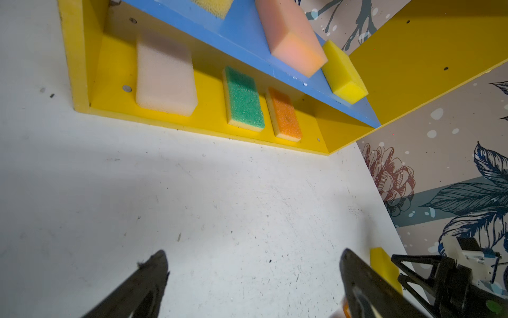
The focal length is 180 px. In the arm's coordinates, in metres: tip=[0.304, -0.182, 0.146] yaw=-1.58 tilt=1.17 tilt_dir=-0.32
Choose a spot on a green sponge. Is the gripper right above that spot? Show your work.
Green sponge: pixel (244, 110)
Spot straight below the gripper: (173, 272)
Error right in the image ~ 0.055 m
Error up in the image ~ 0.226 m
Image right, in the arm's axes = (cos(yaw), sin(yaw)) = (cos(-1.58), sin(-1.58)) = (-0.009, -1.000)
Image up, in the arm's axes = (-sin(yaw), cos(yaw)) = (1.000, -0.009)
Move = error right * image right + error up * image up = 0.055 * (-0.009, -1.000) + 0.226 * (1.000, -0.009) = (0.226, -0.057) m
New position = tip + move = (0.304, -0.182) + (0.226, -0.057) = (0.530, -0.239) m
Length of the move = sqrt(0.226**2 + (-0.057)**2) = 0.233 m
Lined up (within 0.02 m)? 0.233 >= 0.02, so no
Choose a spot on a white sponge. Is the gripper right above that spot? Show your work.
White sponge: pixel (166, 93)
Spot straight below the gripper: (173, 272)
Error right in the image ~ -0.064 m
Error up in the image ~ 0.176 m
Image right, in the arm's axes = (cos(yaw), sin(yaw)) = (cos(-1.58), sin(-1.58)) = (-0.009, -1.000)
Image up, in the arm's axes = (-sin(yaw), cos(yaw)) = (1.000, -0.009)
Move = error right * image right + error up * image up = -0.064 * (-0.009, -1.000) + 0.176 * (1.000, -0.009) = (0.177, 0.062) m
New position = tip + move = (0.304, -0.182) + (0.177, 0.062) = (0.481, -0.120) m
Length of the move = sqrt(0.177**2 + 0.062**2) = 0.188 m
Lined up (within 0.02 m)? 0.188 >= 0.02, so no
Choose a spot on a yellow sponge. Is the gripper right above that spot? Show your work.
Yellow sponge: pixel (348, 87)
Spot straight below the gripper: (173, 272)
Error right in the image ~ 0.159 m
Error up in the image ~ 0.222 m
Image right, in the arm's axes = (cos(yaw), sin(yaw)) = (cos(-1.58), sin(-1.58)) = (-0.009, -1.000)
Image up, in the arm's axes = (-sin(yaw), cos(yaw)) = (1.000, -0.009)
Move = error right * image right + error up * image up = 0.159 * (-0.009, -1.000) + 0.222 * (1.000, -0.009) = (0.221, -0.161) m
New position = tip + move = (0.304, -0.182) + (0.221, -0.161) = (0.525, -0.343) m
Length of the move = sqrt(0.221**2 + (-0.161)**2) = 0.273 m
Lined up (within 0.02 m)? 0.273 >= 0.02, so no
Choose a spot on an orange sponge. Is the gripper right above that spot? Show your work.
Orange sponge: pixel (283, 115)
Spot straight below the gripper: (173, 272)
Error right in the image ~ 0.153 m
Error up in the image ~ 0.271 m
Image right, in the arm's axes = (cos(yaw), sin(yaw)) = (cos(-1.58), sin(-1.58)) = (-0.009, -1.000)
Image up, in the arm's axes = (-sin(yaw), cos(yaw)) = (1.000, -0.009)
Move = error right * image right + error up * image up = 0.153 * (-0.009, -1.000) + 0.271 * (1.000, -0.009) = (0.270, -0.155) m
New position = tip + move = (0.304, -0.182) + (0.270, -0.155) = (0.574, -0.337) m
Length of the move = sqrt(0.270**2 + (-0.155)**2) = 0.311 m
Lined up (within 0.02 m)? 0.311 >= 0.02, so no
